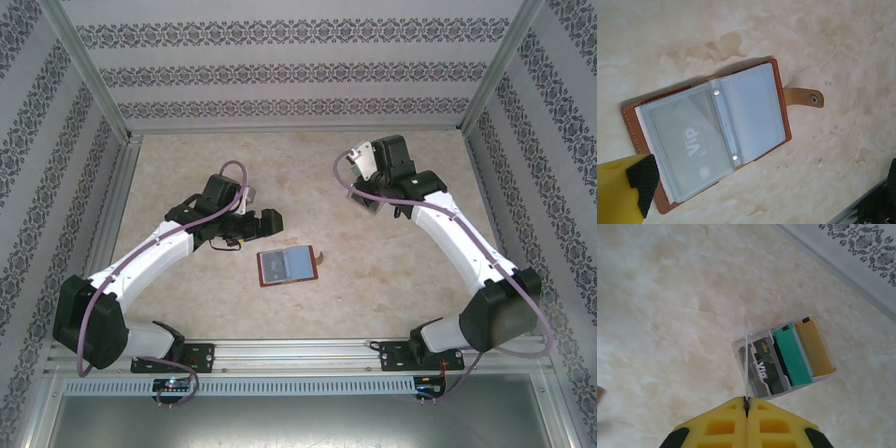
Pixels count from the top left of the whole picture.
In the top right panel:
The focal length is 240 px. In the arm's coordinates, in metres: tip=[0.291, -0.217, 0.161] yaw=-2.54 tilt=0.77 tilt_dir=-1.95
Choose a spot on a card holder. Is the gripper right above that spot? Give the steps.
Card holder: at (711, 134)
Going straight down, the gripper lands at: (672, 114)
Offset right in the image ≈ 0.035 m
Offset up in the image ≈ -0.023 m
Image right, in the arm's axes = (cos(yaw), sin(yaw)) = (cos(-2.54), sin(-2.54)) = (-0.824, -0.566)
Image up, in the arm's axes = (-sin(yaw), cos(yaw)) = (0.566, -0.824)
Move = offset right × image right + offset up × image up = 0.035 × (-0.824, -0.566) + (-0.023) × (0.566, -0.824) = (-0.042, -0.001) m
Goal = tip + move = (0.291, -0.217) + (-0.042, -0.001) = (0.249, -0.218) m
Distance to move = √((-0.042)² + (-0.001)²) = 0.042 m
Lined up (within 0.02 m)? 0.042 ≥ 0.02, so no
